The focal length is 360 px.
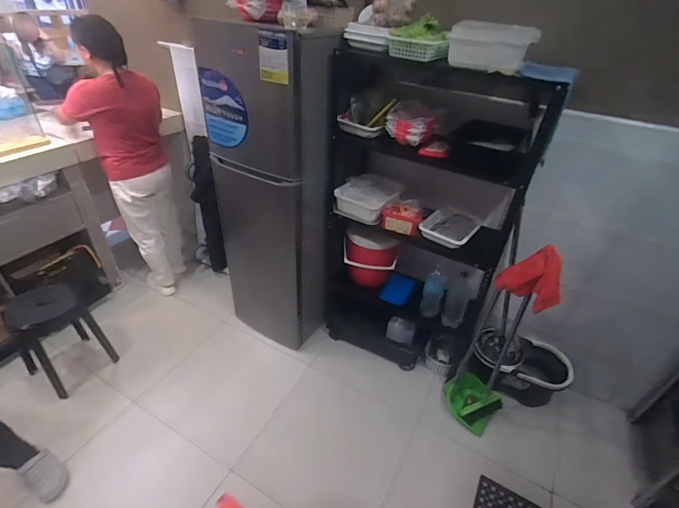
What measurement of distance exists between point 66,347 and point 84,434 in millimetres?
617

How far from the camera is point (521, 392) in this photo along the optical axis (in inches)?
70.38

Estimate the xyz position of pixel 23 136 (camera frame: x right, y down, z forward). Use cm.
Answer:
(-150.7, -56.1, 172.9)

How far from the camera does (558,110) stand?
3.557 feet

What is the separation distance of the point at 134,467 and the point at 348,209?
1383 millimetres

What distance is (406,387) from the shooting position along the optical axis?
5.609ft

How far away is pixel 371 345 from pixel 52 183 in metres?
1.799

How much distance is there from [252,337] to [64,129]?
1.457 metres

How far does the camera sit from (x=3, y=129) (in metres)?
1.666

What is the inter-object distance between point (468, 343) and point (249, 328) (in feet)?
3.824

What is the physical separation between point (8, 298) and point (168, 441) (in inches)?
41.78

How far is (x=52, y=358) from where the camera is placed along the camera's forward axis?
1.818 metres

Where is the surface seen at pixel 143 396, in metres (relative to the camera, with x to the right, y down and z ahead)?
(-0.919, 0.666, 1.698)

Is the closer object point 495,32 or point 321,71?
point 495,32

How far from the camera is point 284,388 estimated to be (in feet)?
5.694

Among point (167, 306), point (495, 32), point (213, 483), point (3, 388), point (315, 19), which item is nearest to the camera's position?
point (495, 32)

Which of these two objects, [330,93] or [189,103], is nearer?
[330,93]

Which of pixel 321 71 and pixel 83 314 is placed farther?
pixel 83 314

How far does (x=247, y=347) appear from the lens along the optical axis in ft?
6.307

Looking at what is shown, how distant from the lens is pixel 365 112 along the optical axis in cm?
143.4

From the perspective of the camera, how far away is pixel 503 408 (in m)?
1.771

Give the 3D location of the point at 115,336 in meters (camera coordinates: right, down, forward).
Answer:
(-1.245, 0.462, 2.019)

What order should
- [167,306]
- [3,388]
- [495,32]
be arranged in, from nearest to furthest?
[495,32] < [3,388] < [167,306]
